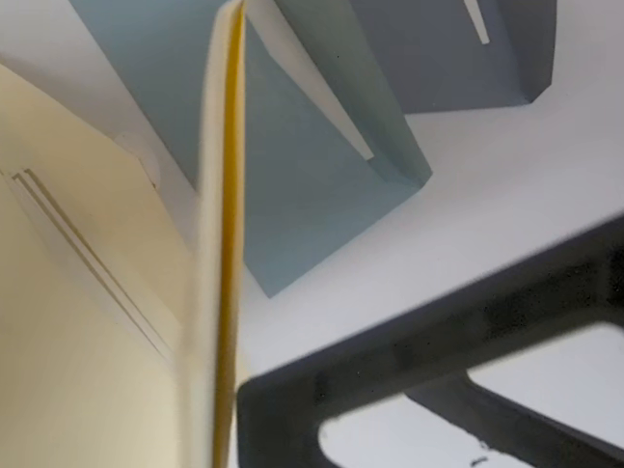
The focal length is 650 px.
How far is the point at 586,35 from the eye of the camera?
45.3 centimetres

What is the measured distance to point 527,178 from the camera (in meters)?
0.401

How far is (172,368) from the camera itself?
30.4cm

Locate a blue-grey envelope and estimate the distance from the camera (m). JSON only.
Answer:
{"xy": [298, 174], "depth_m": 0.356}

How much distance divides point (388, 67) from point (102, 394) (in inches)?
9.49

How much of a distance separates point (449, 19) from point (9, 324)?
312 mm

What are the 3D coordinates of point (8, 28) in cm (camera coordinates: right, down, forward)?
(-16.9, -10.7, 33.3)

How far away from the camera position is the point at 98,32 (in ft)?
1.144

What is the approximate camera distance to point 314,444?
0.109 metres

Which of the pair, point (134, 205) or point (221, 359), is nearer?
point (221, 359)

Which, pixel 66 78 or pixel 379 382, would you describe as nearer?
pixel 379 382

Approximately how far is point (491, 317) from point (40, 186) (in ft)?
0.897

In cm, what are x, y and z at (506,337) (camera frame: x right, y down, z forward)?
(2.5, 1.3, 9.3)

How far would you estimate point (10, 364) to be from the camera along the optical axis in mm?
281

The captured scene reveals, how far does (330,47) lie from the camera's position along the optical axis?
364 millimetres

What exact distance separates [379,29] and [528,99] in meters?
0.098

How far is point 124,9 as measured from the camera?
358 millimetres

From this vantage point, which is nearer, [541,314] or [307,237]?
[541,314]
